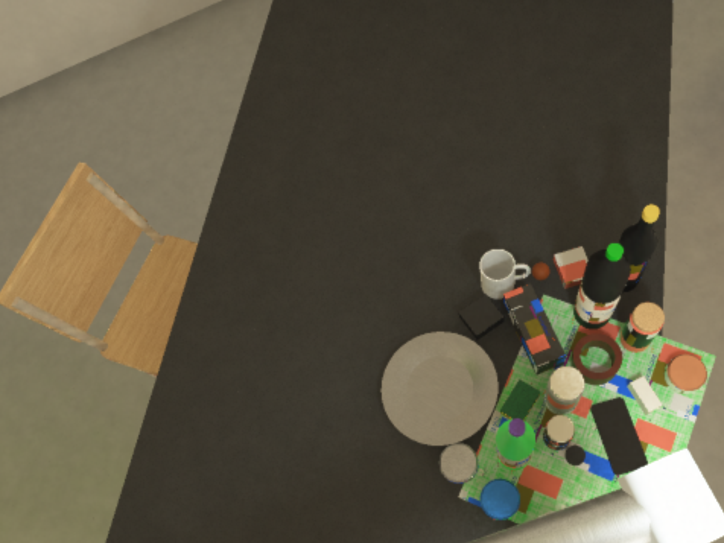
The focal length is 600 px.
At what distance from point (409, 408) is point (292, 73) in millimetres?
1067

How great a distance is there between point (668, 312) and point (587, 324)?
0.941 m

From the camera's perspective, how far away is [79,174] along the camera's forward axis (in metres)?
1.738

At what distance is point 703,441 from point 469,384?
1.068 m

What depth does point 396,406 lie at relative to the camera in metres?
1.350

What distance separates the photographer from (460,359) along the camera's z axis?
137.2cm

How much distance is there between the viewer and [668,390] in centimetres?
123.8

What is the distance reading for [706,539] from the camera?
621 mm

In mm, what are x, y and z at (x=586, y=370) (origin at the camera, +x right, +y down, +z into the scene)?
(493, 216, 1253)

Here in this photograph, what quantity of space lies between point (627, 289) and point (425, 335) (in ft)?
1.609

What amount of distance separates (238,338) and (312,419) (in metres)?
0.290

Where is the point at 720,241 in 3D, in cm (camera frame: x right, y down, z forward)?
(134.7, -12.1, 212.4)

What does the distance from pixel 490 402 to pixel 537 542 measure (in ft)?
1.932

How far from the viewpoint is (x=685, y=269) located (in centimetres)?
210.6

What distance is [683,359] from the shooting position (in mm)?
1227

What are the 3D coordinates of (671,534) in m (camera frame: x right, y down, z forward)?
(0.366, 0.311, 0.639)

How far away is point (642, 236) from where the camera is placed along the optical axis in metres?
1.166

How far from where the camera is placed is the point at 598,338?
1.278 m
